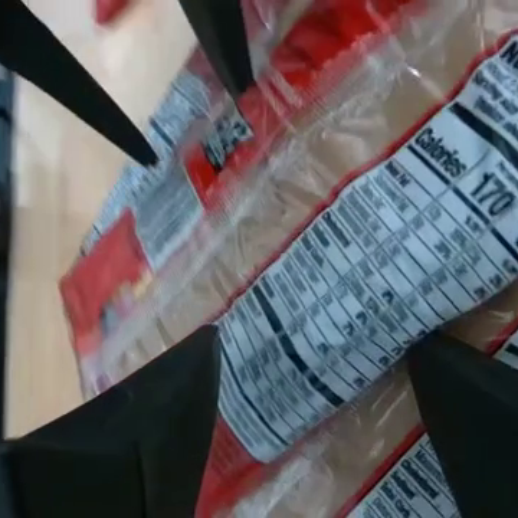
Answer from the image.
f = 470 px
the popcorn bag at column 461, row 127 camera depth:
9.8 centimeters
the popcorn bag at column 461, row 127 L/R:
right
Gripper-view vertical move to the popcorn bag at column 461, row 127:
up
